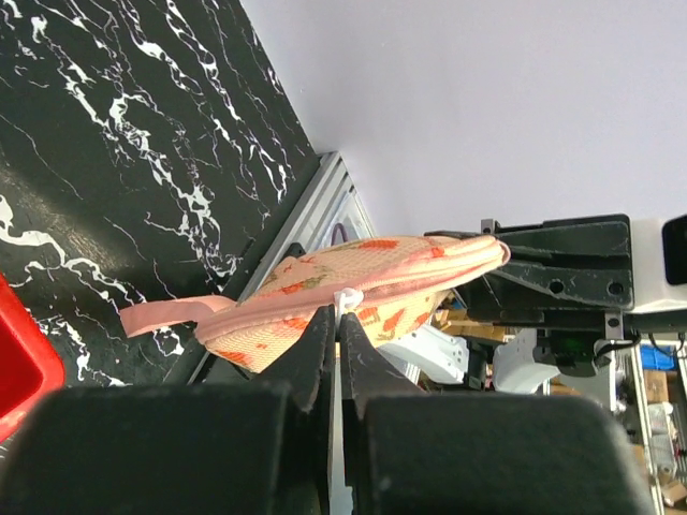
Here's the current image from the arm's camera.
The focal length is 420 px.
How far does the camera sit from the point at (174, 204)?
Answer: 42.9 centimetres
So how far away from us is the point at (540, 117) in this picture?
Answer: 58.4 centimetres
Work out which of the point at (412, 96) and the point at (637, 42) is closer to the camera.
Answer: The point at (637, 42)
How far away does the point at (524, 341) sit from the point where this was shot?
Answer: 47.8 centimetres
